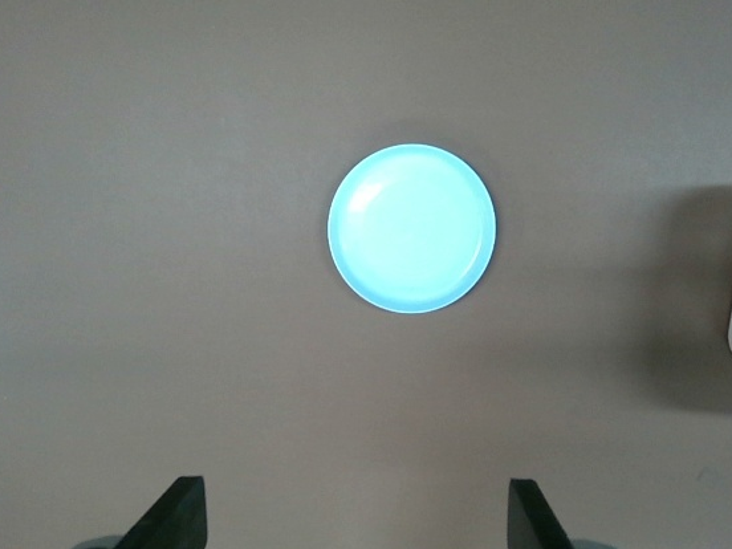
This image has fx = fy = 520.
Operator: Please find the distance between the light blue plate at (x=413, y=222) and the gripper's fingertips. (in inches) Reply in plain English.
Robot: It measures 17.4 inches.
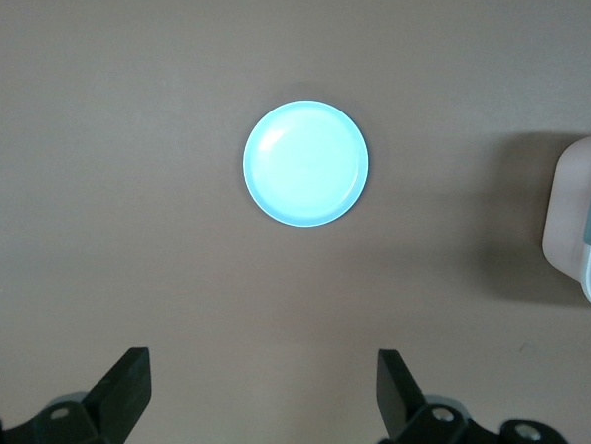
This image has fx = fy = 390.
Operator: Please find the distance between the light blue plate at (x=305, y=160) and the gripper's fingertips. (in inches) Reply in plain English.
Robot: It measures 17.4 inches.
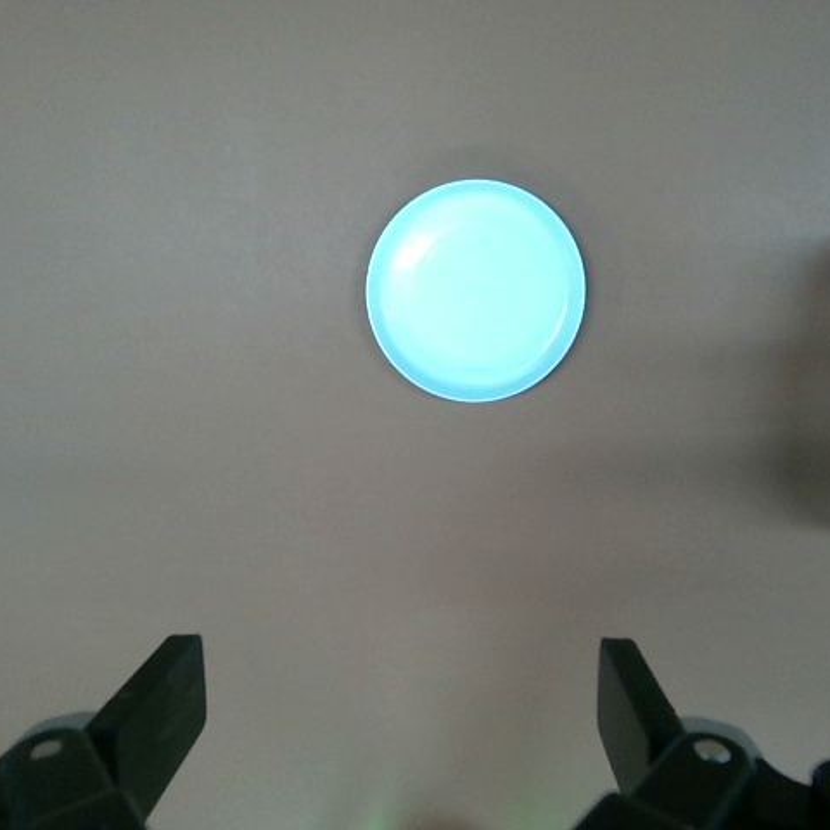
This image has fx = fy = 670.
Operator: Please find the distance between the light blue plate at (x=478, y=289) and the gripper's fingertips. (in inches) Reply in plain English.
Robot: It measures 17.5 inches.
